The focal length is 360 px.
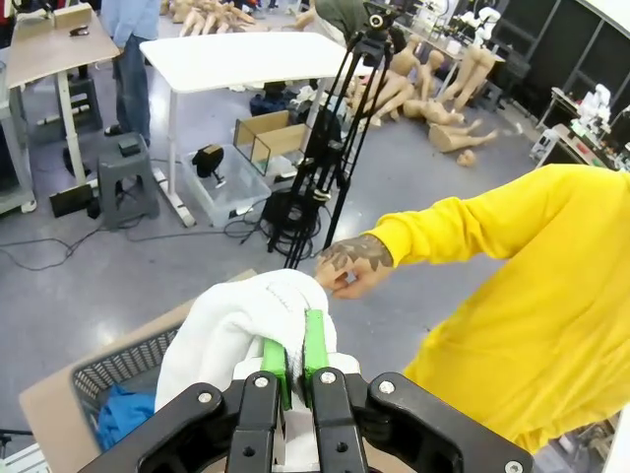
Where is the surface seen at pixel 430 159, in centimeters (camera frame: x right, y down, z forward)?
(105.0, -79.1, 308.3)

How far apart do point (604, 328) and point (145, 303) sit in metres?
1.722

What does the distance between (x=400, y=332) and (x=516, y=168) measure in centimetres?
288.7

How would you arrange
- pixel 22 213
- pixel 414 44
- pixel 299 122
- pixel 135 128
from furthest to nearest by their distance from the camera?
pixel 414 44 > pixel 299 122 > pixel 135 128 > pixel 22 213

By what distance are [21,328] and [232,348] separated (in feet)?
5.934

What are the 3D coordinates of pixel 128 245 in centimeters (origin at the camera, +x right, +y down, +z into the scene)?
(-99.8, -0.2, 173.9)

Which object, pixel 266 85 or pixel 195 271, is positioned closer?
pixel 195 271

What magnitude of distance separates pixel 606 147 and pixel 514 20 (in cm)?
241.0

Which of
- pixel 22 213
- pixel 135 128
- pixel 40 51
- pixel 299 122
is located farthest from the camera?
pixel 299 122

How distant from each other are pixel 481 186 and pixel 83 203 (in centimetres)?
317.6

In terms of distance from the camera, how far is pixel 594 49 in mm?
3356

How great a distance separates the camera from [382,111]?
3.186 meters

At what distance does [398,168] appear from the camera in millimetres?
2821

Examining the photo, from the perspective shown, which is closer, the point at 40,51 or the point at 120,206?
the point at 40,51

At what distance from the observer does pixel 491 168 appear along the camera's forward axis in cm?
337.0

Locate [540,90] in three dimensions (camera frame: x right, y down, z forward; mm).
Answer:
(3447, -2382, 4330)

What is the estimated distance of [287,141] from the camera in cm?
219.8

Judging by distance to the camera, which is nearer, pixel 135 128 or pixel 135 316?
pixel 135 316

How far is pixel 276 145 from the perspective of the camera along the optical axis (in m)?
2.151

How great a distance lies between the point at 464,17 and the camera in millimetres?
3397

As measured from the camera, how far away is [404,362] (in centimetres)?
173.9

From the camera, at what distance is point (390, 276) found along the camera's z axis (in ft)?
6.818

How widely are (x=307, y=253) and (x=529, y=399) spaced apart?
154.9 cm
